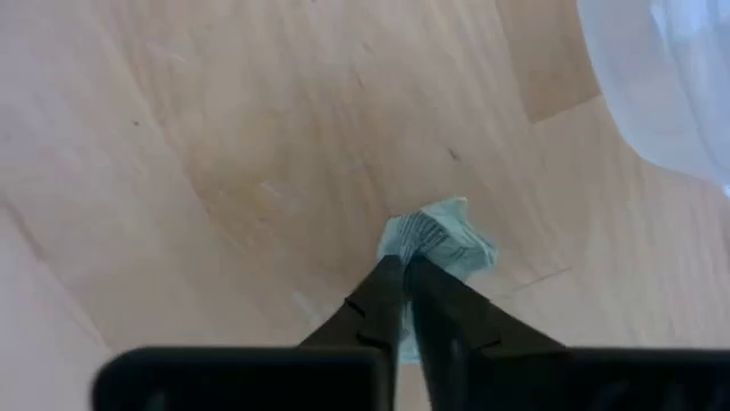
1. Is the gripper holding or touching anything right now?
Yes, it seems to have a small, crumpled, pale green packet-like item between its fingertips.
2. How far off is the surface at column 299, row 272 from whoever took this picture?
The photo places the surface at column 299, row 272 at a depth of 10.2 cm.
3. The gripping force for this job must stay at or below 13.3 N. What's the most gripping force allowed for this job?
The gripping force can be at most 13.3 N.
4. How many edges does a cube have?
Twelve
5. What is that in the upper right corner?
A translucent plastic object, perhaps a container
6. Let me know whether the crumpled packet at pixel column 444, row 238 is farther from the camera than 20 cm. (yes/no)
no
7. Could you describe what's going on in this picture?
A black two-fingered gripper is over a light wooden surface, with a small, crumpled, pale green item between its fingertips. Part of a translucent, curved plastic object shows in the upper right corner. The rest of the surface is mostly bare, with a few dark marks in the wood.
